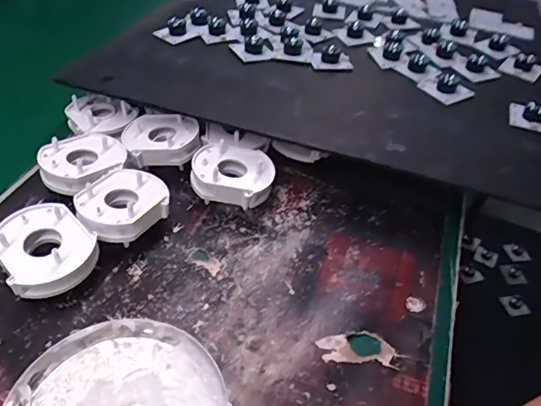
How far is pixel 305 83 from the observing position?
0.490 metres

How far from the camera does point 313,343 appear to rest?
1.086 feet

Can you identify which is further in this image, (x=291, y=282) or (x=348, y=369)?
(x=291, y=282)

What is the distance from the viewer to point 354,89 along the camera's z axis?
0.497 metres

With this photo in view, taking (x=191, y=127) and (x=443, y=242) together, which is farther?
(x=191, y=127)

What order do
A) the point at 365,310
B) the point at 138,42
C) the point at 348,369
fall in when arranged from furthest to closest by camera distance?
the point at 138,42 → the point at 365,310 → the point at 348,369

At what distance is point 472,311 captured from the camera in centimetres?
91.9

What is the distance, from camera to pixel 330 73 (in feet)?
1.710

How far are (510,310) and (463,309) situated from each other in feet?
0.269

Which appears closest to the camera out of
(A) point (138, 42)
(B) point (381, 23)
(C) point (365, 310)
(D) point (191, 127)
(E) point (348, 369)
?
(E) point (348, 369)

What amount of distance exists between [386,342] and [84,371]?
20.3cm

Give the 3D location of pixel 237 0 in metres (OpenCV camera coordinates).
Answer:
(-0.046, -0.282, 0.662)

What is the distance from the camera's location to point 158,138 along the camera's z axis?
0.448m

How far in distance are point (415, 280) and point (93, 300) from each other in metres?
0.246

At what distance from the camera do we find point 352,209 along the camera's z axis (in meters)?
0.430

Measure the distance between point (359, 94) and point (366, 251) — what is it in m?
0.179

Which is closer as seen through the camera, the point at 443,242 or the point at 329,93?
the point at 443,242

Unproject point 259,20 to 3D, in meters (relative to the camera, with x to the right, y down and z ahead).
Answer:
(-0.014, -0.235, 0.613)

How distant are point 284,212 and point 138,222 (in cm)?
12.9

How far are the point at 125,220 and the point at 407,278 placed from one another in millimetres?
223

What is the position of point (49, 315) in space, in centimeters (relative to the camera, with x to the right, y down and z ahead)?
(-15.6, 7.9, 33.5)

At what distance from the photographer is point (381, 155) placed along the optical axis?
40.7 cm

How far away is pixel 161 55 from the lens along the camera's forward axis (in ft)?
1.693
